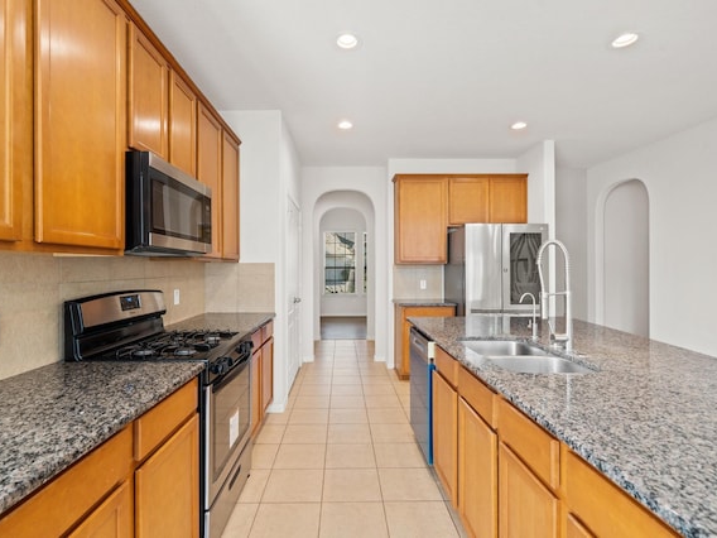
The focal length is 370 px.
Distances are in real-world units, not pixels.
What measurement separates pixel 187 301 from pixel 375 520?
6.75 ft

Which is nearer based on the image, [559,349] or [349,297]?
[559,349]

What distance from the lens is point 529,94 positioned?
121 inches

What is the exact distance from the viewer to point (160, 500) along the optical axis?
1.26 m

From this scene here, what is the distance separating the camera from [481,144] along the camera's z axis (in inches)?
170

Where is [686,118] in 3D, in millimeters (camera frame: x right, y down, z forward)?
(3106, -1435, 3639)

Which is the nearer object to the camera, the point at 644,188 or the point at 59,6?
the point at 59,6

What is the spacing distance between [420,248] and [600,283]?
268 cm

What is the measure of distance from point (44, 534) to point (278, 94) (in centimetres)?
299

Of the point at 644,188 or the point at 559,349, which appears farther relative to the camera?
the point at 644,188

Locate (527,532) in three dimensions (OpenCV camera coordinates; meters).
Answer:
(0.51, 0.81, 1.16)

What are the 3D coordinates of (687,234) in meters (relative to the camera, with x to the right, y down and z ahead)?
(3.40, -0.36, 3.97)

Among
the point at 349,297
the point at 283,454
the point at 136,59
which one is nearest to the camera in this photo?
the point at 136,59

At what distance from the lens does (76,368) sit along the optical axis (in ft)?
4.86

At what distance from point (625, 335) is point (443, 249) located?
2592 mm

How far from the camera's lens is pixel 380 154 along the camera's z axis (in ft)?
15.2

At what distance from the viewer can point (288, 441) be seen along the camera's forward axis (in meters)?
2.79

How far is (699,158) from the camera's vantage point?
3.82 meters

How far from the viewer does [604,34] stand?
2.30 m

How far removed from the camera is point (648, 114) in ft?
11.6

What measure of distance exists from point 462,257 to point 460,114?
1531 mm

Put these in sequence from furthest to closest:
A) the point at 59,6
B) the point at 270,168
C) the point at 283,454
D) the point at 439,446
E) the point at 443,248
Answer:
the point at 443,248 > the point at 270,168 > the point at 283,454 > the point at 439,446 > the point at 59,6

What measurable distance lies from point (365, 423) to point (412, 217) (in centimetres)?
251
